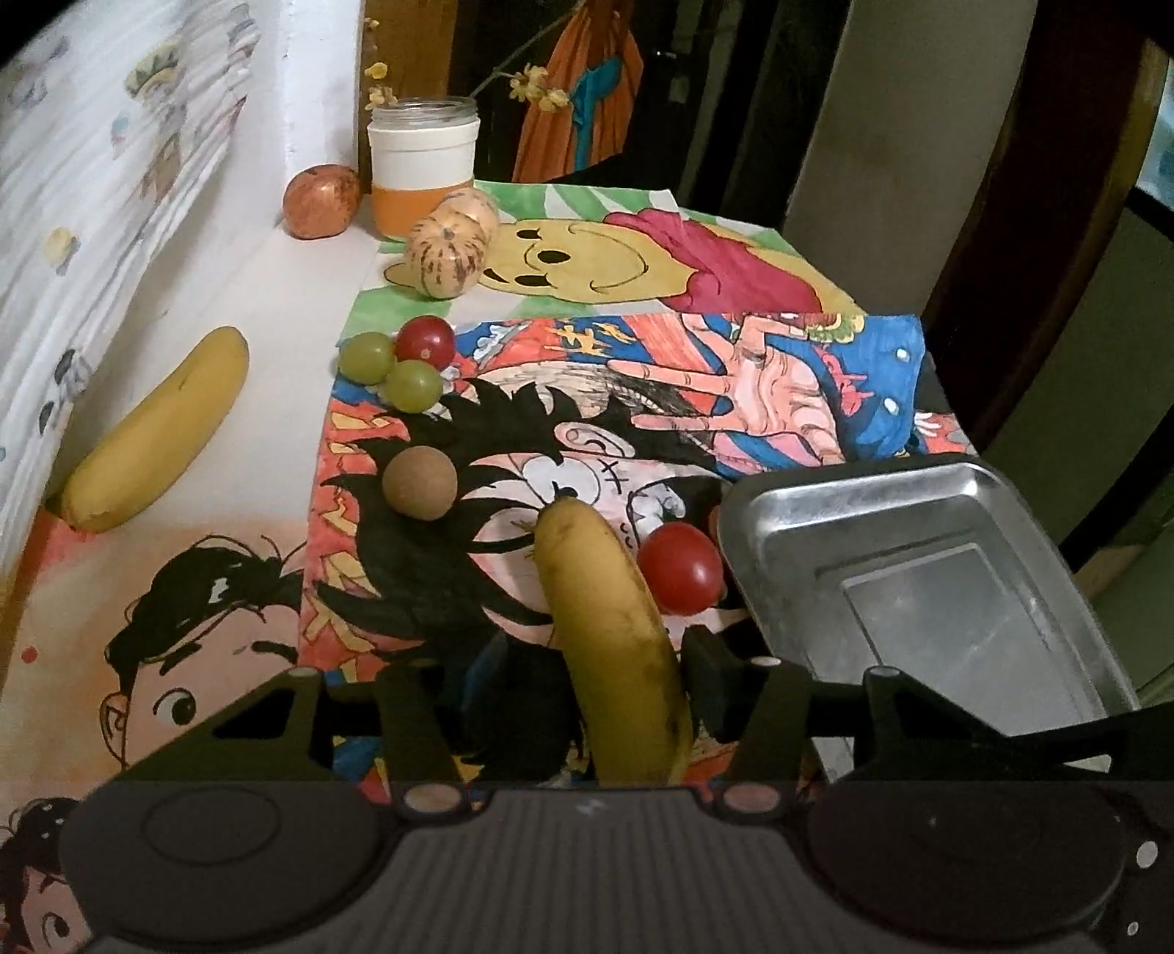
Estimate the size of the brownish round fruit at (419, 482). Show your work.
True size: about 2.6 cm
Edges: (419, 445), (419, 519)
Size in pixels = 519 - 445 = 74 px
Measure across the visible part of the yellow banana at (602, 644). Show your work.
True size: about 2.8 cm
Edges: (564, 656), (664, 626)
Size in pixels = sqrt((664 - 564)^2 + (656 - 626)^2) = 104 px
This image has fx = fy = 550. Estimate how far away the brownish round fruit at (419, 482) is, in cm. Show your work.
Depth = focal length * true size / size in pixels = 550 * 2.6 / 74 = 19.3 cm
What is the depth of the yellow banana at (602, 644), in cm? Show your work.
Depth = focal length * true size / size in pixels = 550 * 2.8 / 104 = 14.8 cm
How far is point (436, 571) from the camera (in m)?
0.181
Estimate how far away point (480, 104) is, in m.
0.524
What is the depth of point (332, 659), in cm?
15.1
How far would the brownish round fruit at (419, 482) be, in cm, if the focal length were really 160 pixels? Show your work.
Depth = focal length * true size / size in pixels = 160 * 2.6 / 74 = 5.6 cm
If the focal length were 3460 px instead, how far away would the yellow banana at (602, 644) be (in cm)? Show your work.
Depth = focal length * true size / size in pixels = 3460 * 2.8 / 104 = 93.2 cm
